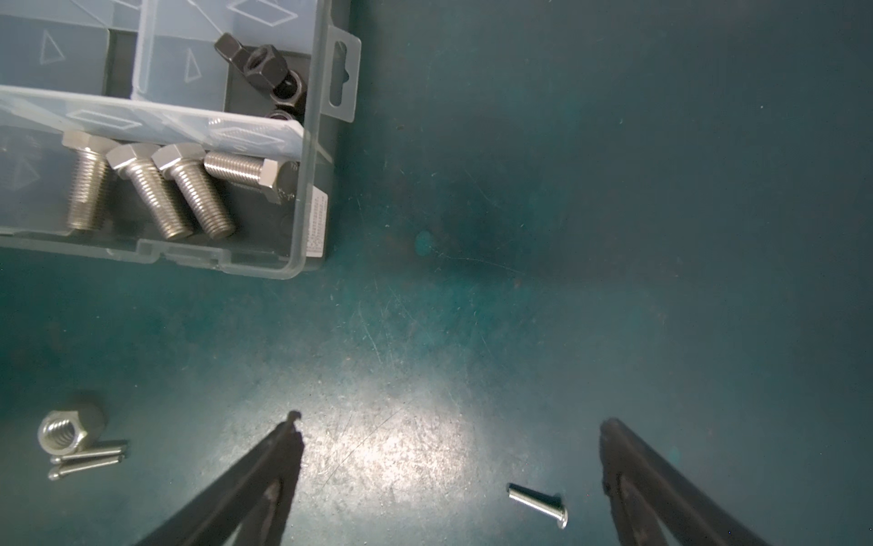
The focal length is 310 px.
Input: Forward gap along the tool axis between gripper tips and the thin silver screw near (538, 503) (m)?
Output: approx. 0.05 meters
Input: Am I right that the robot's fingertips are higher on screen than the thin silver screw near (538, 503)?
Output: yes
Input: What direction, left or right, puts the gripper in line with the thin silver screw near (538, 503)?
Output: right
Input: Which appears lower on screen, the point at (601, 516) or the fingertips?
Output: the point at (601, 516)
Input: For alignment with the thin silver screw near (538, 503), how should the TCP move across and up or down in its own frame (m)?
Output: right: 0.06 meters / down: 0.13 meters
